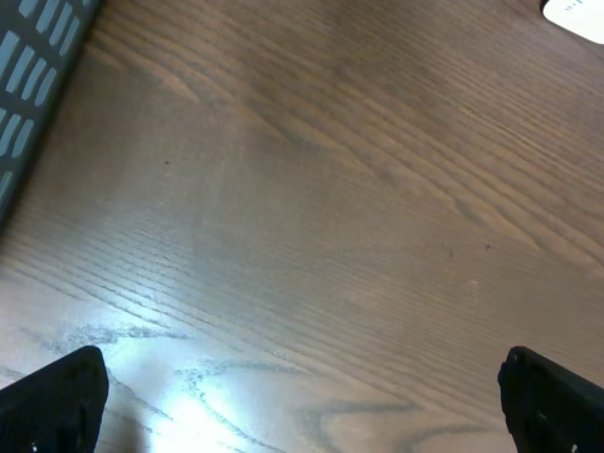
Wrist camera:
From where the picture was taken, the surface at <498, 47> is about 375 mm away.
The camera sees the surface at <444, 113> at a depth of 369 mm.
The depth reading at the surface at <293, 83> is 343 mm.
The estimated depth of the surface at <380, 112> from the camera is 358 mm.
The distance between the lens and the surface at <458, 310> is 384 mm.
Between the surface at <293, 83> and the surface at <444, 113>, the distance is 140 mm.
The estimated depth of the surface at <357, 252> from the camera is 362 mm.
